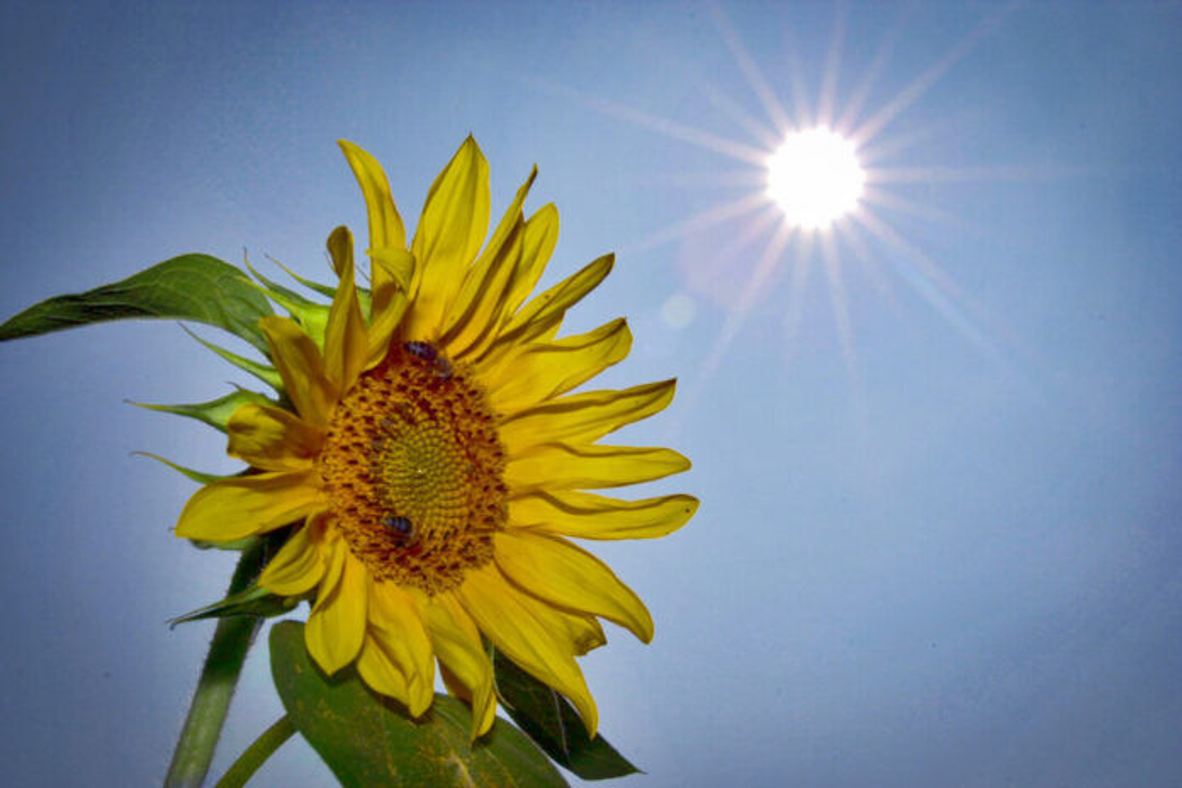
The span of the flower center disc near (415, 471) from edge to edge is 8 cm.
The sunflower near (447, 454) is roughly 20 cm across.
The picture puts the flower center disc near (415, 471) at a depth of 43 cm.
